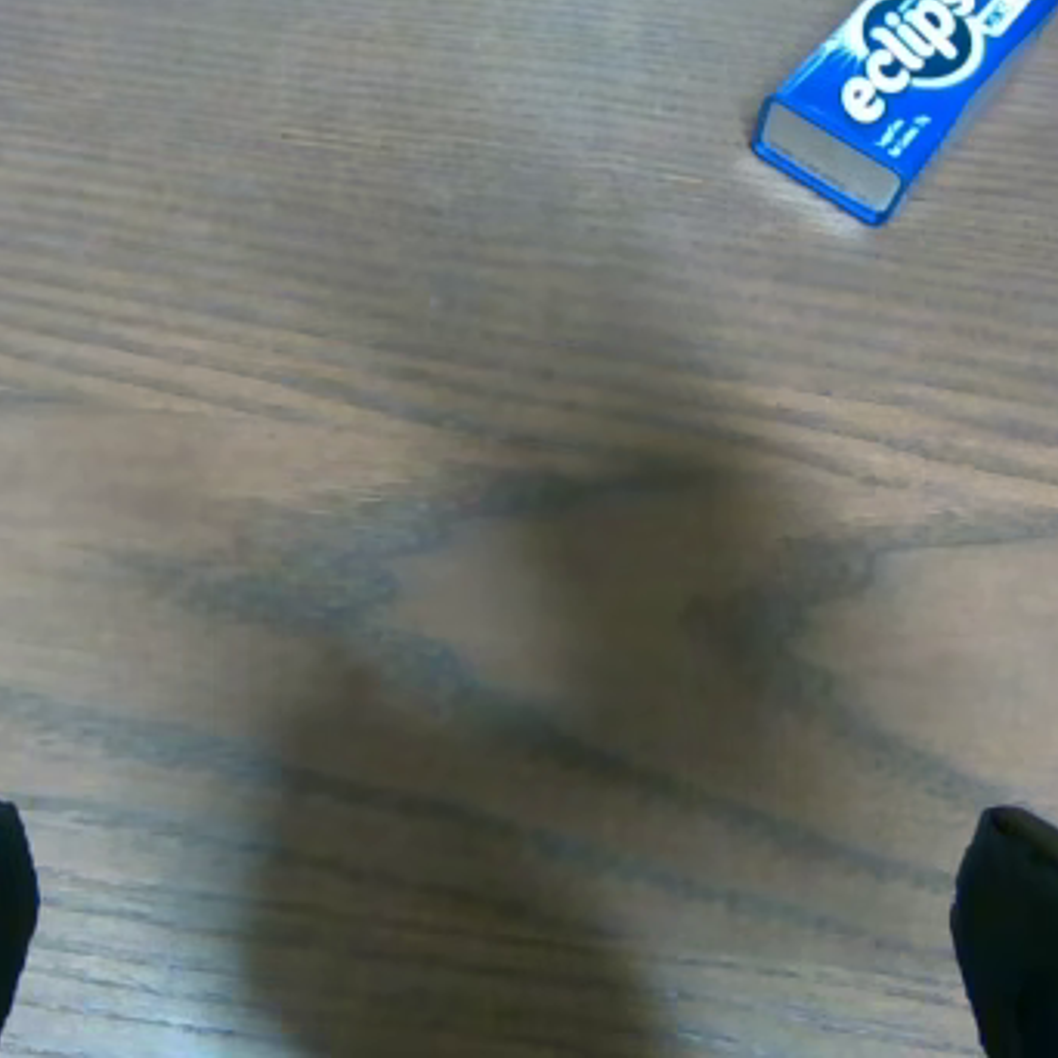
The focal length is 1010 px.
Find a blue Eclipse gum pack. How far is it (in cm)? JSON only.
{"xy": [861, 116], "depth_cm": 22.7}
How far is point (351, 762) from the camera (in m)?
0.196
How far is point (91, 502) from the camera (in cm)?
21.5
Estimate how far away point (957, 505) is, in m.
0.215
